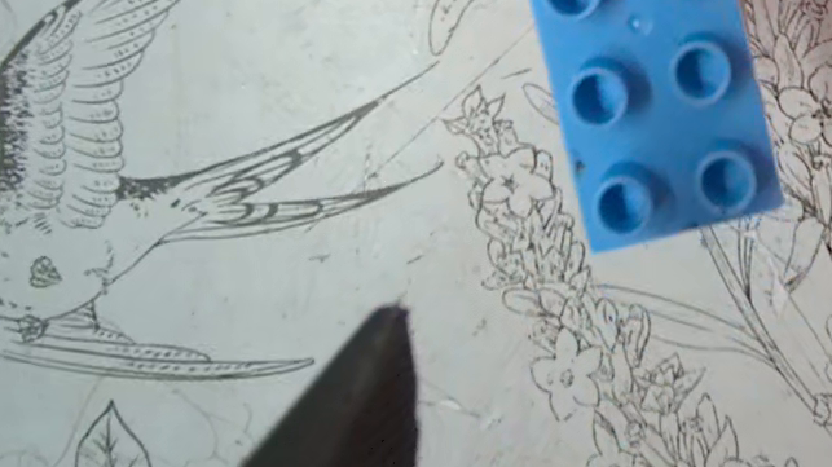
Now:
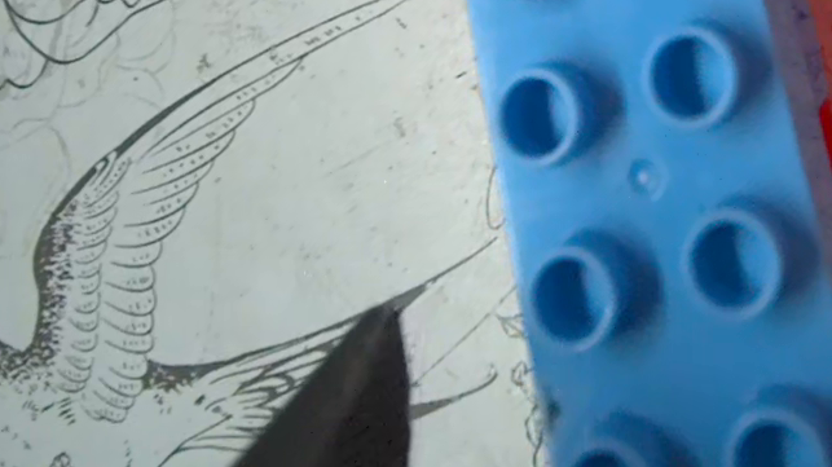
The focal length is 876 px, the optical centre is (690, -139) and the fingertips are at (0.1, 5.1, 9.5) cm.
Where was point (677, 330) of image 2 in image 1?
[661, 113]
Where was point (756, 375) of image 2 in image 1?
[712, 134]
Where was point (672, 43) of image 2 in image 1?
out of view
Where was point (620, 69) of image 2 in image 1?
out of view
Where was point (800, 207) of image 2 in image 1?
[739, 40]
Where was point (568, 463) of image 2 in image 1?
[595, 194]
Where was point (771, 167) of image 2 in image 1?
[723, 14]
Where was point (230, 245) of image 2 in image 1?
[192, 79]
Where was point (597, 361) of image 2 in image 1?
[612, 134]
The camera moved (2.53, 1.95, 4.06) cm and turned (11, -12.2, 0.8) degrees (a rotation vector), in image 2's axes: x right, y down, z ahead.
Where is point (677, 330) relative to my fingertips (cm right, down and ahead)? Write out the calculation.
In image 1: (661, 113)
Lens distortion: small
Without the rotation = (661, 113) rotated by (-11, 12.2, -0.8) degrees = (860, 314)
Disparity in x = 860 - 677 = 183 px
Pixels from centre = 860 - 690 = 170 px
Depth = (focal length * move right - pixels from centre * move ahead) / disparity = (876 * 2.53 - 170 * 4.06) / 183 = (2216.28 - 690.2) / 183 = 1526.08 / 183 = 8.3 cm
Right of the camera ≈ -0.1 cm
Down from the camera ≈ 4.2 cm
From the fingertips = (right, down, depth) - fingertips = (-0.1, 4.2, 8.3) - (0.1, 5.1, 9.5) = (-0.2, -0.9, -1.2) cm
Would closing now pinch that exact spot? maybe
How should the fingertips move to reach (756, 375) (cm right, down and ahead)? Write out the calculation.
In image 1: (712, 134)
Lens distortion: small
Without the rotation = (712, 134) rotated by (-11, 12.2, -0.8) degrees = (919, 344)
Disparity in x = 919 - 756 = 163 px
Pixels from centre = 919 - 690 = 229 px
Depth = (focal length * move right - pixels from centre * move ahead) / disparity = (876 * 2.53 - 229 * 4.06) / 163 = (2216.28 - 929.74) / 163 = 1286.54 / 163 = 7.9 cm
Right of the camera ≈ 0.6 cm
Down from the camera ≈ 4.3 cm
From the fingertips = (right, down, depth) - fingertips = (0.6, 4.3, 7.9) - (0.1, 5.1, 9.5) = (0.5, -0.8, -1.6) cm
Would closing now pinch that exact spot? maybe
